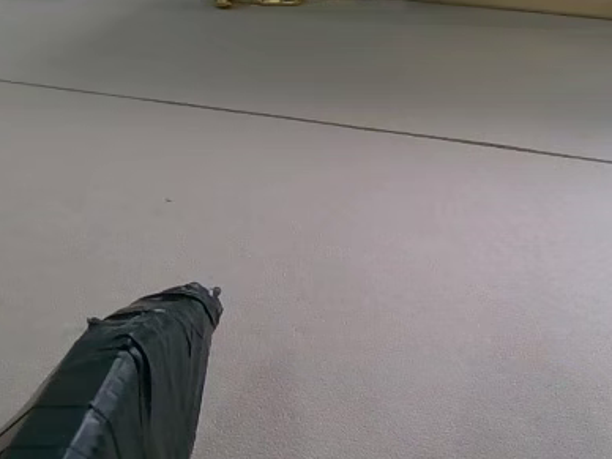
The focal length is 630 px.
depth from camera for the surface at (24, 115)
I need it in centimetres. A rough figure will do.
22 centimeters.

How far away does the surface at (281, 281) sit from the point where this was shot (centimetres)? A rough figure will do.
15 centimeters.

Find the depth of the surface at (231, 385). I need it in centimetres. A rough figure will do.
13 centimeters.

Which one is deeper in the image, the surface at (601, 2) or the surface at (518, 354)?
The surface at (601, 2).

